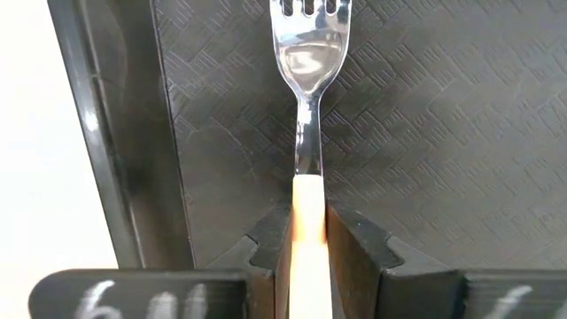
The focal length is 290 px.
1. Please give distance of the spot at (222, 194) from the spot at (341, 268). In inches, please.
Roughly 2.2 inches.
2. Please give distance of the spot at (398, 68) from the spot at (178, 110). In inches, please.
Roughly 3.2 inches.
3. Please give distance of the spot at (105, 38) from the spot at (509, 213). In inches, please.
Roughly 6.6 inches.
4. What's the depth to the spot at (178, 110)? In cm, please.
Roughly 10.5 centimetres.
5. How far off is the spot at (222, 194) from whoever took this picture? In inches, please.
Roughly 4.6 inches.
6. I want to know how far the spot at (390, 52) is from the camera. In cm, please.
Roughly 9.9 centimetres.
